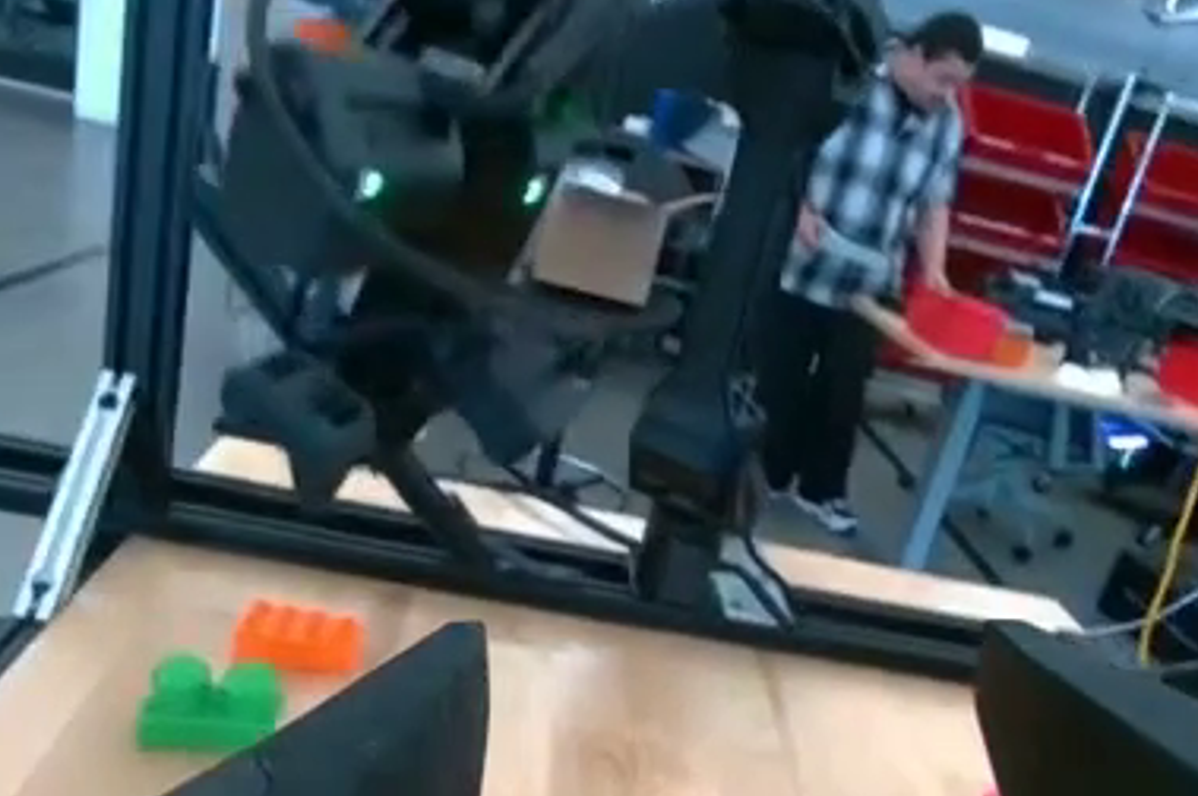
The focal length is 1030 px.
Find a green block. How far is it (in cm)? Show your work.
Pixel: (203, 715)
Edge pixels: (143, 702), (282, 702)
Apparent size = 282 − 143 = 139 px
Physical size ≈ 6.2 cm
Depth = focal length × physical size / apparent size = 1030 × 6.2 / 139 = 45.9 cm
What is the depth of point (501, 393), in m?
0.45
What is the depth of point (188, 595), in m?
0.60
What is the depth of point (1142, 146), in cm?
444.8
